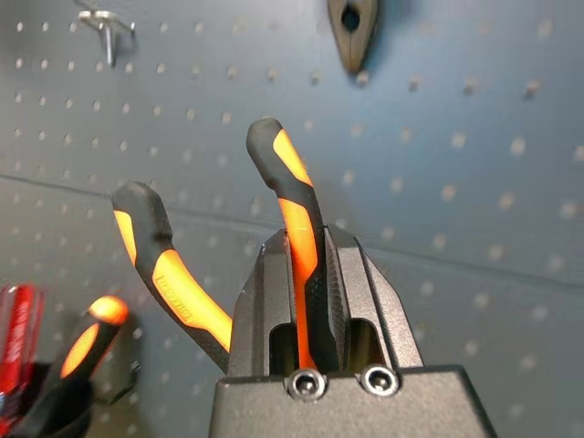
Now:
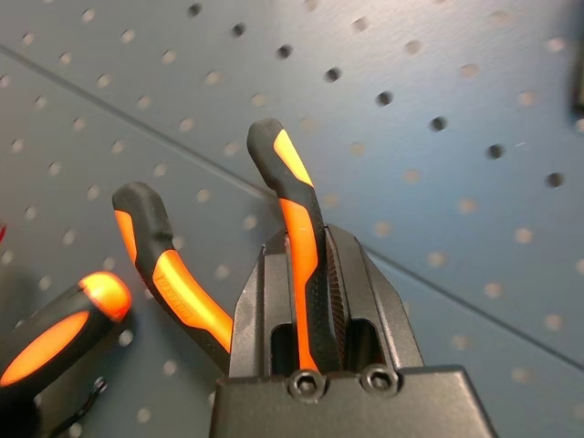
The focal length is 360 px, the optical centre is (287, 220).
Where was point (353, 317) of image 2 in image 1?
on the gripper
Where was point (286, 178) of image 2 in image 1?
moved
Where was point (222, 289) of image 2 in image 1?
hidden
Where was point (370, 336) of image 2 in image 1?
on the gripper
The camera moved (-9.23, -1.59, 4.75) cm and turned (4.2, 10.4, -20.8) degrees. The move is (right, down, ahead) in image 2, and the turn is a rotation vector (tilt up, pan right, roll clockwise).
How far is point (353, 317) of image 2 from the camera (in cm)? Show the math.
In image 1: it moves with the camera, so can't triangulate
Depth by eye ≈ 8.4 cm
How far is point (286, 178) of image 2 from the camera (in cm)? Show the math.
In image 1: it moved, so can't triangulate
Depth by eye ≈ 11.8 cm
